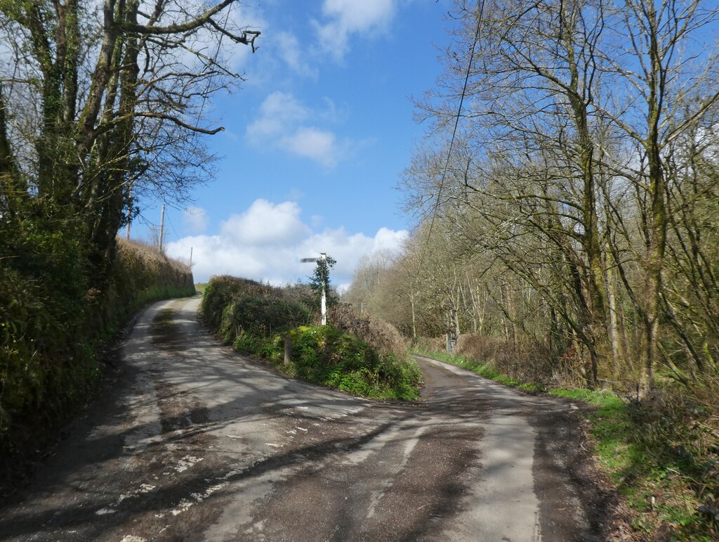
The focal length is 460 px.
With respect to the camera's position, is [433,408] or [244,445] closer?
[244,445]

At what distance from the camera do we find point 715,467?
4.33 meters

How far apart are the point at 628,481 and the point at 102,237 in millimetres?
16999

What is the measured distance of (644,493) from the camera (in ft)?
15.7

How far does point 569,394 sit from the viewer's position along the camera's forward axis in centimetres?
1291

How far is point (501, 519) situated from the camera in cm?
444

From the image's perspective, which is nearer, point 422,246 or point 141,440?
point 141,440

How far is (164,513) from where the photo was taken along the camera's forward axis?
4355mm

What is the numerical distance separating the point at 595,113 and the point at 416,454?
839cm

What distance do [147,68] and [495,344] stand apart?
2136 cm

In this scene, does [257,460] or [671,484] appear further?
[257,460]

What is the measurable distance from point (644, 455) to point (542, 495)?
147cm

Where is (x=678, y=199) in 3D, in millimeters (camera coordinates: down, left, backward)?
(-1436, -6399, -9227)

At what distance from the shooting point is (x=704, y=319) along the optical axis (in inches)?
310

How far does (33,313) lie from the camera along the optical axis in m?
6.38

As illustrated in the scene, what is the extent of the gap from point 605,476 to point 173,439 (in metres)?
5.68

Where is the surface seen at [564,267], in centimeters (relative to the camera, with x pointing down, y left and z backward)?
(-11, -668, -1501)

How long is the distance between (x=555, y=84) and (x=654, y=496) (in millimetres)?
9677

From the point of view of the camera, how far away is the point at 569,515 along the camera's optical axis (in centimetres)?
460

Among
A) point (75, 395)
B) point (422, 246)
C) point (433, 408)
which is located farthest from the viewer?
point (422, 246)

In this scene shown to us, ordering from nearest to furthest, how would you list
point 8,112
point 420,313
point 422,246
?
point 8,112 < point 422,246 < point 420,313

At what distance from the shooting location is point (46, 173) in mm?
9797

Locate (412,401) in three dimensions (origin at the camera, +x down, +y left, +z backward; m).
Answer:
(3.95, -1.61, -13.99)
